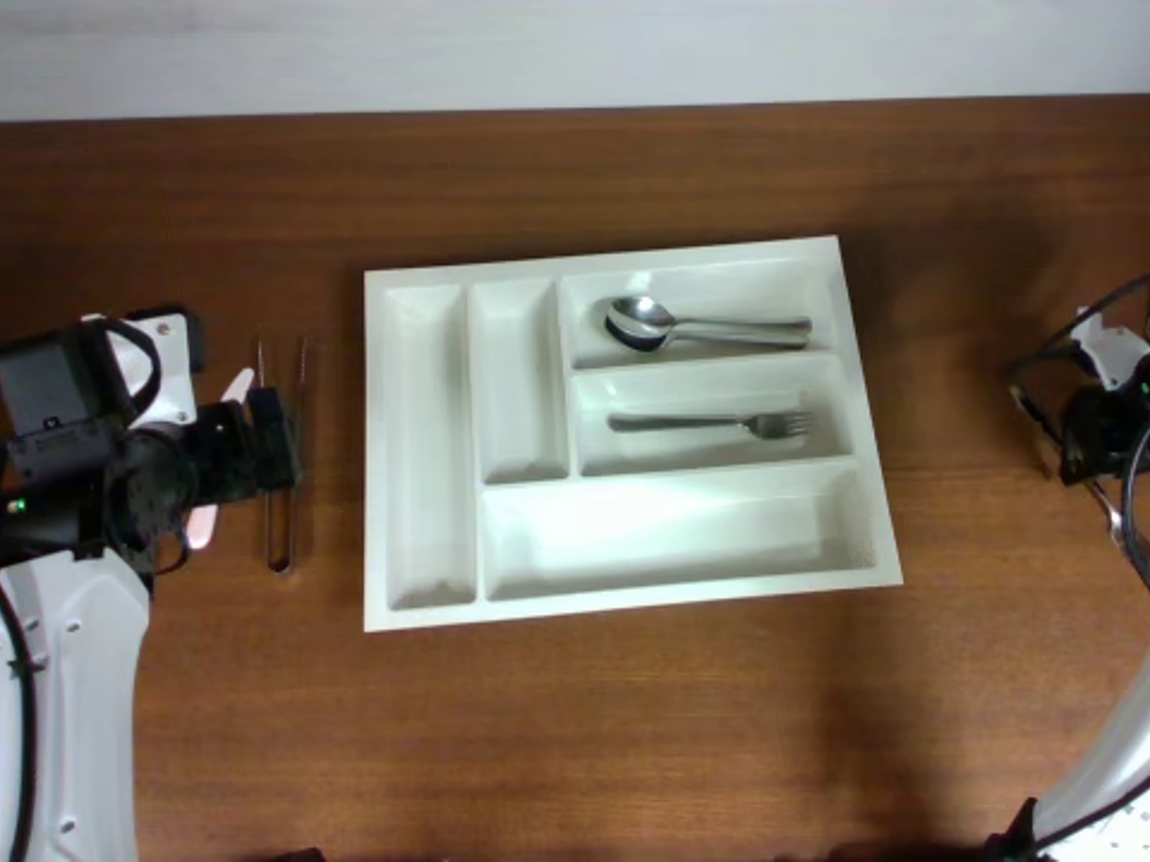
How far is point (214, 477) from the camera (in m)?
0.703
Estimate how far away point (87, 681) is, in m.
0.468
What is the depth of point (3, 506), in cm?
52.8
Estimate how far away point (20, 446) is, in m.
0.570
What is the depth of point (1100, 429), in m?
0.852
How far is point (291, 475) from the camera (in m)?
0.723
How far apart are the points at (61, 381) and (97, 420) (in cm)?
2.6
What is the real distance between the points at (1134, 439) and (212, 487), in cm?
68.0
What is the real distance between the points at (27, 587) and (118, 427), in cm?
13.9
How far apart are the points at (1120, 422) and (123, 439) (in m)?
0.718
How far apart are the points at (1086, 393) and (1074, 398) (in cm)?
1.0
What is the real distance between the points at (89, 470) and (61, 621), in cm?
8.7
